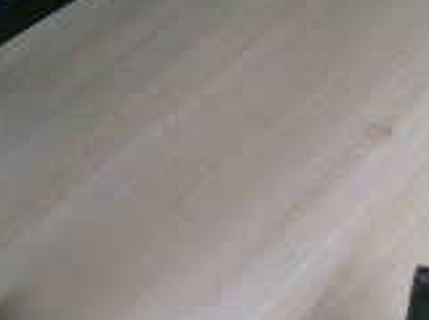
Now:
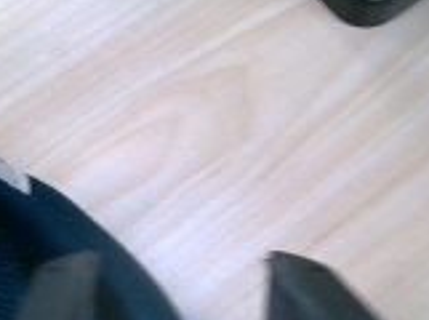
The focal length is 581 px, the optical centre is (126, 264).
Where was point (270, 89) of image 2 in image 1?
out of view
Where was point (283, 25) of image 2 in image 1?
out of view
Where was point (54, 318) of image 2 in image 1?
on the gripper
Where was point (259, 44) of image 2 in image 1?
out of view
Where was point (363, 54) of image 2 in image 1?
out of view
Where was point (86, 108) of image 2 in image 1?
out of view
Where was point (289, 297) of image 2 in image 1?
on the gripper
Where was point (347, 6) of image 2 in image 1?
out of view
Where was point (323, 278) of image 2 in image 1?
on the gripper
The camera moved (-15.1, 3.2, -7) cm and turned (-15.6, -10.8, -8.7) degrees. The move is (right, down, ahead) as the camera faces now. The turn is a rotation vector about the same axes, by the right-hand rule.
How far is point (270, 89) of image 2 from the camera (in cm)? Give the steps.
In image 1: out of view, so can't triangulate
Depth by eye ≈ 19.4 cm
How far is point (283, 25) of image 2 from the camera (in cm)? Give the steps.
In image 1: out of view, so can't triangulate
Depth by eye ≈ 19.9 cm
